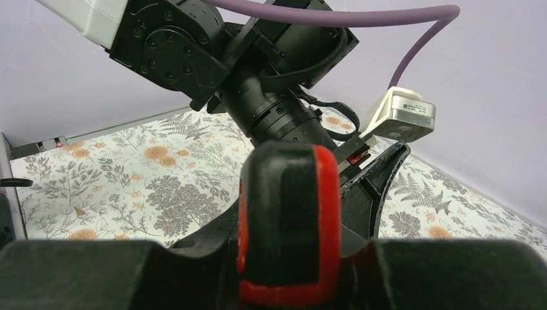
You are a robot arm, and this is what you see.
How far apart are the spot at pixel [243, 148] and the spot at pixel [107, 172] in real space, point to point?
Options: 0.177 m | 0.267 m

0.267 m

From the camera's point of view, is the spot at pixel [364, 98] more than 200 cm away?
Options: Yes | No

No

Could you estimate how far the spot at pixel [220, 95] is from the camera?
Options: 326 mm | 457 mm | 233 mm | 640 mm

233 mm

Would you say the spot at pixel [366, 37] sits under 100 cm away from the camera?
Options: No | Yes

Yes

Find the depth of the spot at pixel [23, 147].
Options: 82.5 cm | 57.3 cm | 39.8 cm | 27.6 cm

57.3 cm

